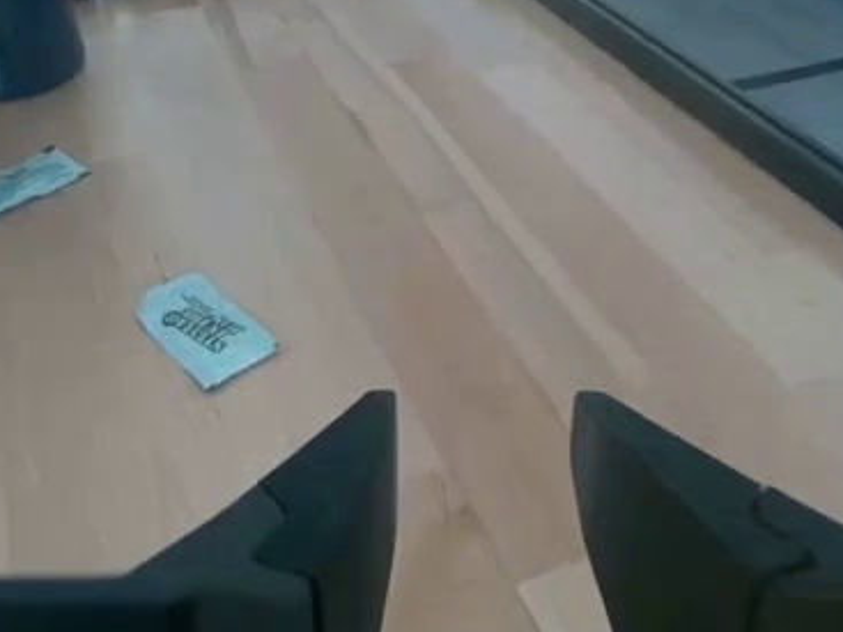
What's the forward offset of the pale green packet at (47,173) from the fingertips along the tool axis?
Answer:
11.2 inches along the approach axis.
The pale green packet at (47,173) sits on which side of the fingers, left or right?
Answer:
Hmm, left.
